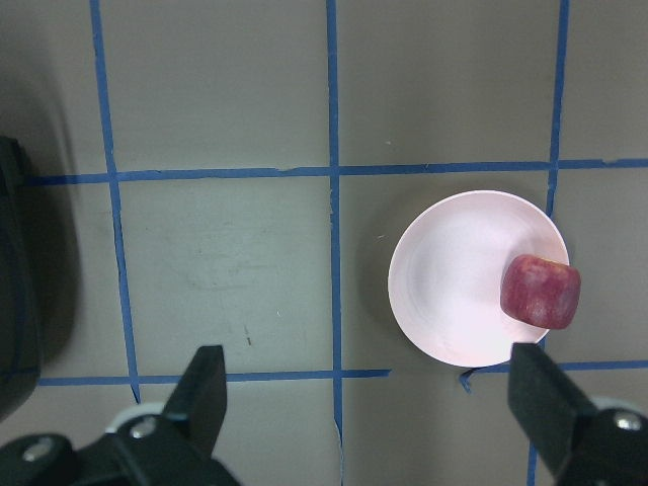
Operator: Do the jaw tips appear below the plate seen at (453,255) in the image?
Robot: Yes.
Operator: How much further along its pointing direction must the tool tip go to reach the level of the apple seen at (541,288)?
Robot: 306mm.
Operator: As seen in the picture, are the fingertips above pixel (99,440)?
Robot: Yes.
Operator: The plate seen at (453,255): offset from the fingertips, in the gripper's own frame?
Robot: 115mm right, then 54mm down, then 372mm forward.
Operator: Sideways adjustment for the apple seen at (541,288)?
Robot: 188mm right.
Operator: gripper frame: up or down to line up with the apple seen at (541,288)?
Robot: Down.
